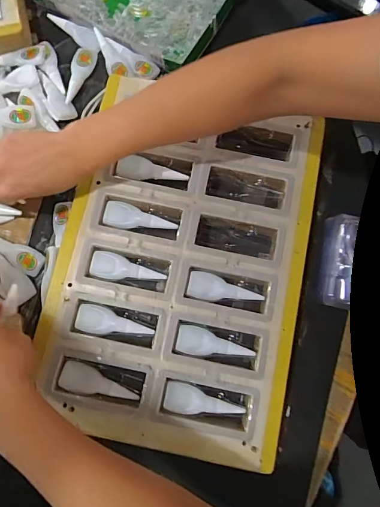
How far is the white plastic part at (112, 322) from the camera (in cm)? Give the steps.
Edges: (76, 316), (153, 334)
Physical size ≈ 8.9 cm
Apparent size = √((153 − 76)² + (334 − 316)²) = 79 px
Focal length ≈ 380 px
Distance = focal length × physical size ÷ apparent size = 380 × 8.9 ÷ 79 = 42.8 cm
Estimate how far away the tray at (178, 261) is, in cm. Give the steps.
Edges: (280, 117), (227, 466)
Physical size ≈ 41.2 cm
Apparent size = √((280 − 227)² + (466 − 117)²) = 353 px
Distance = focal length × physical size ÷ apparent size = 380 × 41.2 ÷ 353 = 44.4 cm
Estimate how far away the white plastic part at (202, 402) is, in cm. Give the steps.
Edges: (164, 395), (246, 411)
Physical size ≈ 8.9 cm
Apparent size = √((246 − 164)² + (411 − 395)²) = 84 px
Distance = focal length × physical size ÷ apparent size = 380 × 8.9 ÷ 84 = 40.3 cm
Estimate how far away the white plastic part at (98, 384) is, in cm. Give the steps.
Edges: (61, 370), (139, 399)
Physical size ≈ 8.9 cm
Apparent size = √((139 − 61)² + (399 − 370)²) = 83 px
Distance = focal length × physical size ÷ apparent size = 380 × 8.9 ÷ 83 = 40.7 cm
